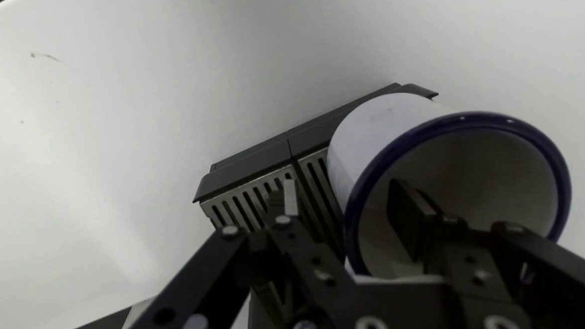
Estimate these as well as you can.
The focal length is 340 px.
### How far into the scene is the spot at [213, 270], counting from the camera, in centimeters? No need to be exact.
10cm

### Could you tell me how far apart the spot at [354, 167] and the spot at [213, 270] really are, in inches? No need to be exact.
3in

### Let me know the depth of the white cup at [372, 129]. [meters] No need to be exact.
0.16m

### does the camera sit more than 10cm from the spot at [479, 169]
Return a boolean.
true

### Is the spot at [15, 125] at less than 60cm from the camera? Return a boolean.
true

